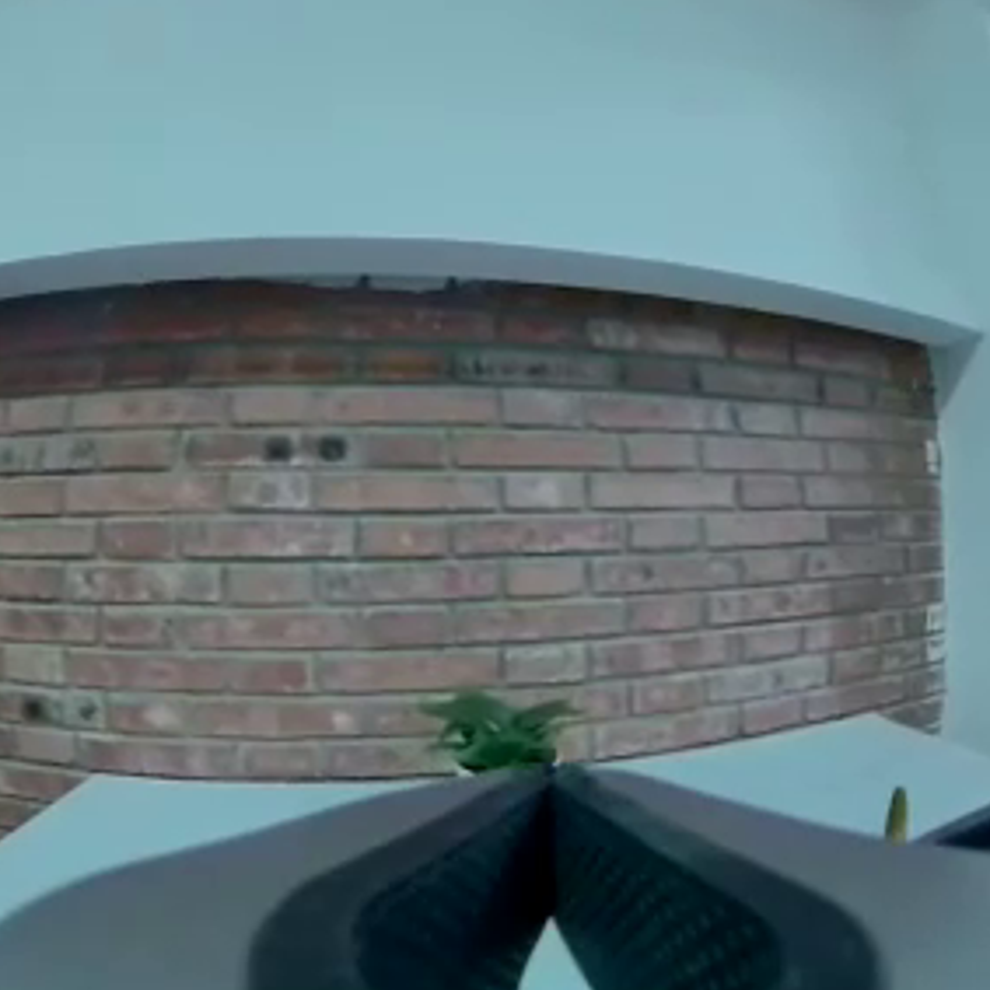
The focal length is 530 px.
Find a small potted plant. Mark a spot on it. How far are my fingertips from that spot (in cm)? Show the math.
Where the fingertips would meet: at (594, 752), depth ≈ 11.0 cm
Small potted plant: at (481, 732), depth ≈ 49.6 cm
Ahead = object depth − fingertip depth = 49.6 − 11.0 = 38.6 cm
Right of the fingertips ≈ -8.4 cm
Down from the fingertips ≈ 16.8 cm
Distance = √(ahead² + right² + down²) = √(38.6² + (-8.4)² + 16.8²) = 42.9 cm
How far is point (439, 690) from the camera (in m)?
0.657
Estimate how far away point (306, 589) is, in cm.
62.8
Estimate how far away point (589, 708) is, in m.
0.702
